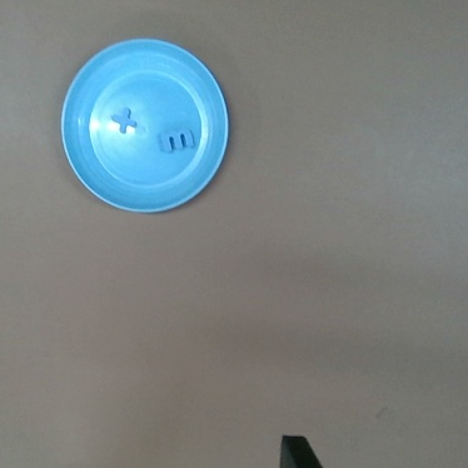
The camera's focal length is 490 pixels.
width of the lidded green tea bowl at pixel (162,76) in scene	No lidded green tea bowl in this image.
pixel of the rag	Not in frame.
